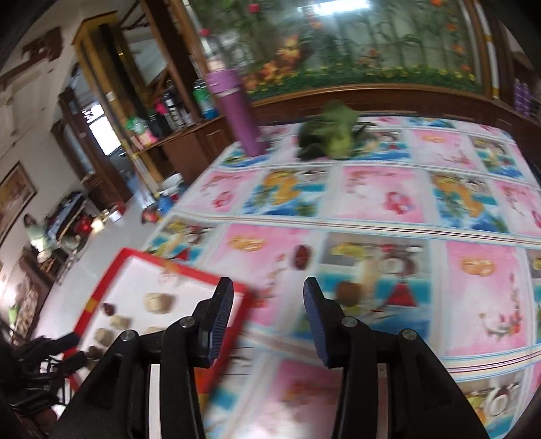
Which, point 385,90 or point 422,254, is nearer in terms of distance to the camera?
point 422,254

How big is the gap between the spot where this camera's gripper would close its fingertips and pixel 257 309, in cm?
8.5

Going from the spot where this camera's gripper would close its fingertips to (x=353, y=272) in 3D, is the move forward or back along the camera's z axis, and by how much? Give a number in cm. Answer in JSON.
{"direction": "forward", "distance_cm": 6.3}

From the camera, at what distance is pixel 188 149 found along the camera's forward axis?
1.396 meters

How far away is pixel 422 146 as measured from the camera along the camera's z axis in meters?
0.291

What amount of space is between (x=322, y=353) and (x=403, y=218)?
0.689 ft

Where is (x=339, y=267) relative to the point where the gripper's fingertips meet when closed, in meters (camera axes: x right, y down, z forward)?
(0.072, 0.003, 0.073)

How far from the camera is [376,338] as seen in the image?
6.6 centimetres

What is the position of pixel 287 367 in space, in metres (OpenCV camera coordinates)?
(0.017, 0.119, 0.148)

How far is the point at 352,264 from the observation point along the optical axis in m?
0.199

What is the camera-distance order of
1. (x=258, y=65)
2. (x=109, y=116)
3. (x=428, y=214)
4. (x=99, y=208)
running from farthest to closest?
(x=99, y=208) > (x=109, y=116) > (x=258, y=65) > (x=428, y=214)

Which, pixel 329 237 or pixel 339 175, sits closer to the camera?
pixel 329 237

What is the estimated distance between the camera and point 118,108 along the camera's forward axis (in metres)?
1.333

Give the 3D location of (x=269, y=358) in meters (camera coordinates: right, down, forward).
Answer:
(0.001, 0.116, 0.160)

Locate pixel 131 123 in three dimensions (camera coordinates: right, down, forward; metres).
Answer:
(-1.218, -0.934, 1.392)

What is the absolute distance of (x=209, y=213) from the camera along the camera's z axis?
1.165 ft

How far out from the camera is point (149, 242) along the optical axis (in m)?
0.336

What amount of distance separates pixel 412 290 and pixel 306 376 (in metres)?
0.122

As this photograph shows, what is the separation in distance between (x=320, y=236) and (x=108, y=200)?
425.2 centimetres

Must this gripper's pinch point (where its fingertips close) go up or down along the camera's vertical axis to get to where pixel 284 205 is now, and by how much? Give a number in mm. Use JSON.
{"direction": "up", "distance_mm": 70}

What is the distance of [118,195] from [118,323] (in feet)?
12.012

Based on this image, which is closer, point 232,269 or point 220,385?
point 220,385

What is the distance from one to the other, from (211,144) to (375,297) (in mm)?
1453

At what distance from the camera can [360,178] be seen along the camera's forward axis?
0.947 feet

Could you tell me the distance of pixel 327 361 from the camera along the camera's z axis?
0.209ft

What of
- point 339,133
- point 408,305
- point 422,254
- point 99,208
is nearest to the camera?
point 408,305

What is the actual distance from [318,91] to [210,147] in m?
0.827
